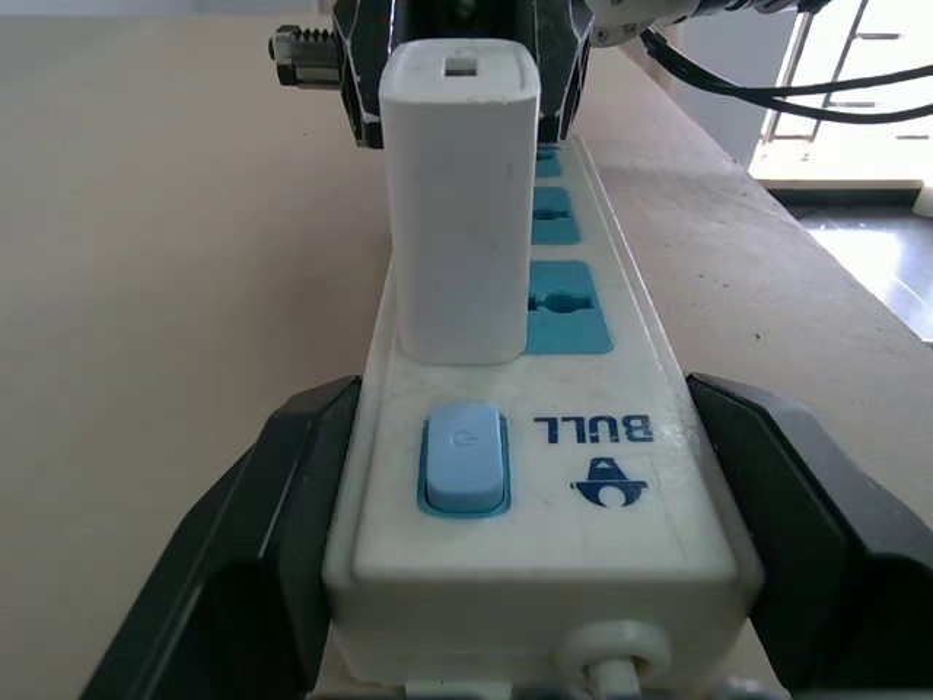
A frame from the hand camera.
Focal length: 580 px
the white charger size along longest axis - 0.055 m
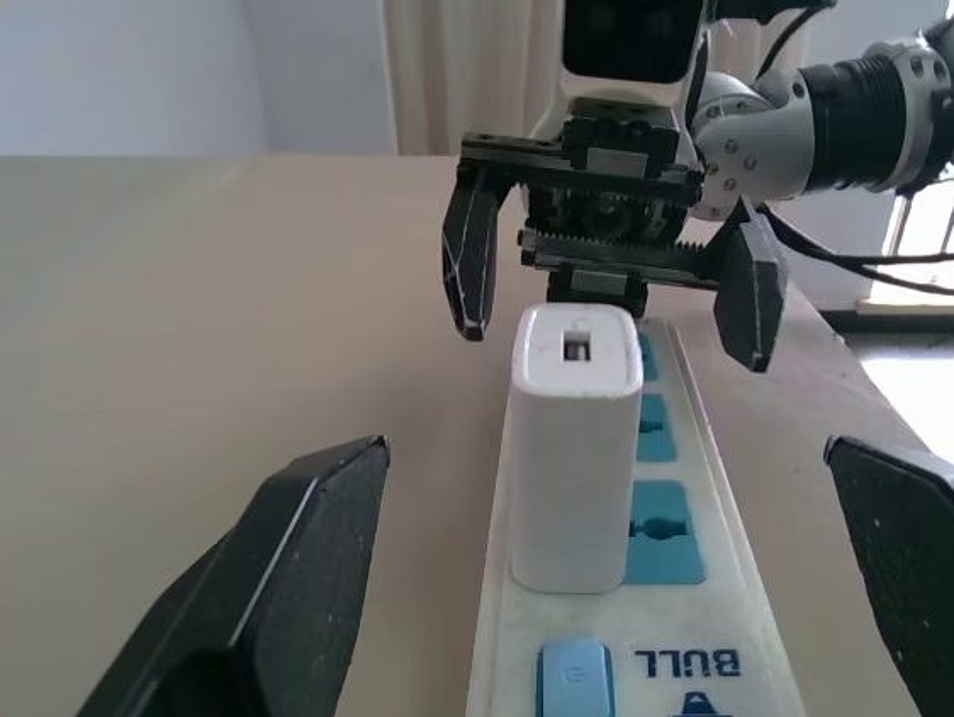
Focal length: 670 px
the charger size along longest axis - 0.058 m
